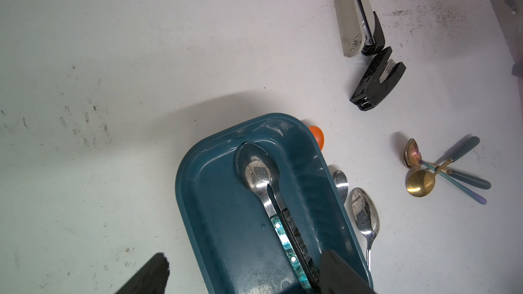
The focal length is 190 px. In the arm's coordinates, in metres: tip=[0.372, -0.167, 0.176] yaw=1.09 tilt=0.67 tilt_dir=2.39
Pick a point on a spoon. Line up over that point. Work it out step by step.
Spoon: at (365, 212)
Going straight down, the gripper lands at: (220, 215)
Offset right in the image ≈ 0.217 m
Offset up in the image ≈ -0.002 m
Image right, in the arm's axes = (cos(yaw), sin(yaw)) = (cos(1.09), sin(1.09)) = (0.462, 0.887)
Image up, in the arm's axes = (-sin(yaw), cos(yaw)) = (-0.887, 0.462)
Move = offset right * image right + offset up * image up = 0.217 * (0.462, 0.887) + (-0.002) * (-0.887, 0.462) = (0.102, 0.192) m
New position = tip + move = (0.372, -0.167) + (0.102, 0.192) = (0.474, 0.025) m
Length of the move = sqrt(0.102^2 + 0.192^2) = 0.217 m
Already lined up (within 0.02 m)? 0.217 >= 0.02, so no
